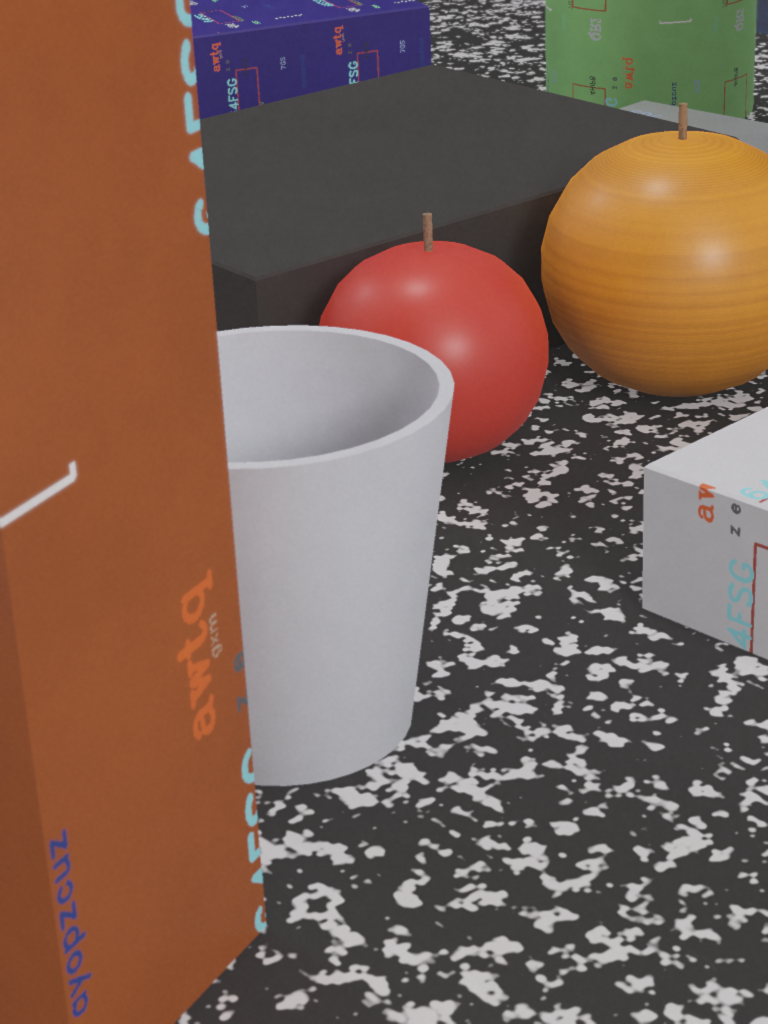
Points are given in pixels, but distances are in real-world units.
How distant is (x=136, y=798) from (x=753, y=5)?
613mm

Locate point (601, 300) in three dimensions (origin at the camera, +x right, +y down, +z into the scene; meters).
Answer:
(0.062, -0.060, 0.579)

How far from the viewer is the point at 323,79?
82.4 centimetres

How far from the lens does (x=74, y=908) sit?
328 millimetres

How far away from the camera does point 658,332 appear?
1.888 feet

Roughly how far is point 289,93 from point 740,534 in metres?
0.415

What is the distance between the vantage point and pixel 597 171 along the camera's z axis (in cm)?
58.9

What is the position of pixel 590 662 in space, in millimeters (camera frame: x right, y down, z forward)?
(48, 35, 473)

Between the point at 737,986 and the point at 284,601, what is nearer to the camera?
the point at 737,986

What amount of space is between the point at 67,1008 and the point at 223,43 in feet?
1.770

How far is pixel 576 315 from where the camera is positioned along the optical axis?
58.9 centimetres

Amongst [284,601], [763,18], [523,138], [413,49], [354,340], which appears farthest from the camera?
[763,18]

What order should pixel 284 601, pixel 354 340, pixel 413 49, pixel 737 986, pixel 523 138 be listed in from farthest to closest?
pixel 413 49, pixel 523 138, pixel 354 340, pixel 284 601, pixel 737 986

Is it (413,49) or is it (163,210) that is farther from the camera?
(413,49)

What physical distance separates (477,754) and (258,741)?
4.8cm

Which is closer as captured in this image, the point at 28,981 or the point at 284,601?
the point at 28,981

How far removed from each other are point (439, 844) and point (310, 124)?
36.4 cm

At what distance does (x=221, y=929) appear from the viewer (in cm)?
37.2

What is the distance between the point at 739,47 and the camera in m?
0.855

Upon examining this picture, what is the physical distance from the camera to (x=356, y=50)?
2.706ft

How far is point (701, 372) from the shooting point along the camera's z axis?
0.585 meters

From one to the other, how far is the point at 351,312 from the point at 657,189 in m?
0.096

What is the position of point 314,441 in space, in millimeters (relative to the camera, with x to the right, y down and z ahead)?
(-16, -16, 460)
